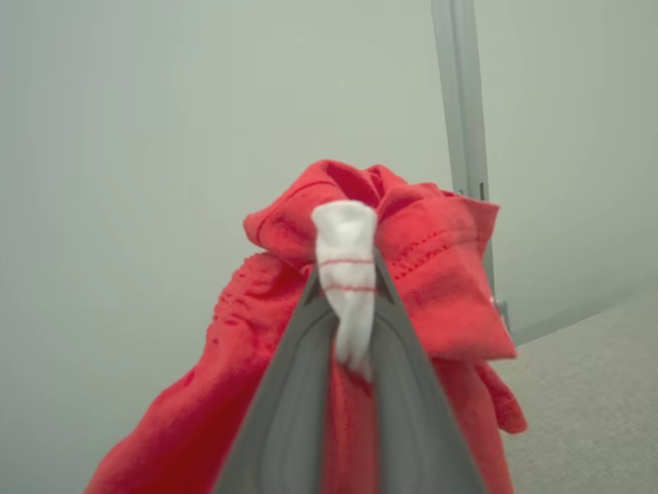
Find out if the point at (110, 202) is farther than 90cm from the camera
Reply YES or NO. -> NO
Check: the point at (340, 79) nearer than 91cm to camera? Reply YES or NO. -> YES
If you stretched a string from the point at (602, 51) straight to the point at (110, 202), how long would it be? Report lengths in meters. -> about 0.90m
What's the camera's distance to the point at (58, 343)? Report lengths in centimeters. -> about 54cm
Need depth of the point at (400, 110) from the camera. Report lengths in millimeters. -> about 540mm
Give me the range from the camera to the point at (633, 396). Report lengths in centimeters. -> about 31cm
